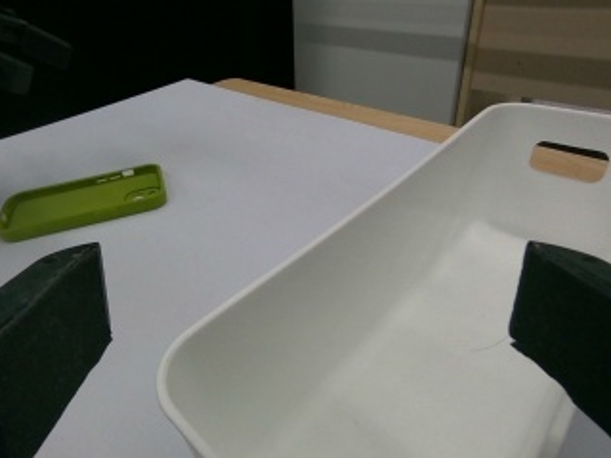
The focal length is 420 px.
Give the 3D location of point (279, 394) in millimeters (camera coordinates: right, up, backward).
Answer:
(-12, -75, -187)

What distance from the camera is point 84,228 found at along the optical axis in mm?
354

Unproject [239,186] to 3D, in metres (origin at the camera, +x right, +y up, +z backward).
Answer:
(-0.065, 0.042, -0.403)

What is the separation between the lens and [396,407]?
0.21m

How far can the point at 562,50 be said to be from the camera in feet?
4.14

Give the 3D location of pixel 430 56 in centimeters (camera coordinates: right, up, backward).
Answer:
(43.3, 60.4, -148.5)

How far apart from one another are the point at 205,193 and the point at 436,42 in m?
1.33

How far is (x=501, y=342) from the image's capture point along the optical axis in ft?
0.78

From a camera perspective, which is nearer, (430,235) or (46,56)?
(430,235)

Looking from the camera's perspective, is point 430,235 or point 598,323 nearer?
point 598,323

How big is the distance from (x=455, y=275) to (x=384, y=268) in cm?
7.9

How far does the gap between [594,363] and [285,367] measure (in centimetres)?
12.7

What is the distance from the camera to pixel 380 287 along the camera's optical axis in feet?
0.77

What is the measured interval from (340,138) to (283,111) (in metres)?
0.12

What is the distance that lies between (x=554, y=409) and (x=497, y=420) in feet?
0.08

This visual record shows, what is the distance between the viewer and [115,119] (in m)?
0.58

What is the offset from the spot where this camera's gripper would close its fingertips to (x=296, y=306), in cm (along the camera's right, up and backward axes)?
(-0.3, -2.6, -6.2)

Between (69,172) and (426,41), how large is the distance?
1.36 metres

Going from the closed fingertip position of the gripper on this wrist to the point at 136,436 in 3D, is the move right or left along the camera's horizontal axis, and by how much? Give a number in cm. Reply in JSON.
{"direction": "left", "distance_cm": 8.3}

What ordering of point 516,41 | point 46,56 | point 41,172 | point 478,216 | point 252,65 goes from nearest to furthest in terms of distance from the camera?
point 478,216 → point 46,56 → point 41,172 → point 516,41 → point 252,65

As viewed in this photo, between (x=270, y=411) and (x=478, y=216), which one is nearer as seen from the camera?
(x=270, y=411)

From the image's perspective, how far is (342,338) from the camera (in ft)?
0.72

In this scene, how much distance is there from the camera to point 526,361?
22.8 cm

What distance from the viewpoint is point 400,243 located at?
0.23m

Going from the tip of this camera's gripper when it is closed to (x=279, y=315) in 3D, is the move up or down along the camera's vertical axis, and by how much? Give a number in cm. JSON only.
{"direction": "down", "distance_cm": 2.9}

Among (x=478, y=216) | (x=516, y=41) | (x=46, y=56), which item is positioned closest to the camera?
(x=478, y=216)

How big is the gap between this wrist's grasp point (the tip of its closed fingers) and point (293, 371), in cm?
9.7
